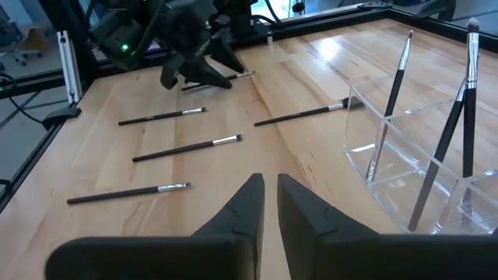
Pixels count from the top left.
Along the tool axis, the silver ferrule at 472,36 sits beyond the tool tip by 4.0 inches.
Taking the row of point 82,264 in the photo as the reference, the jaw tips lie above it.
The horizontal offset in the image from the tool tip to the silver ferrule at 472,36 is 6.1 inches to the right.
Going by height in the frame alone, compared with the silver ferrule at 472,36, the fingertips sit lower.
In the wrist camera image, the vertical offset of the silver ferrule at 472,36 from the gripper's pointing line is 2.5 inches up.
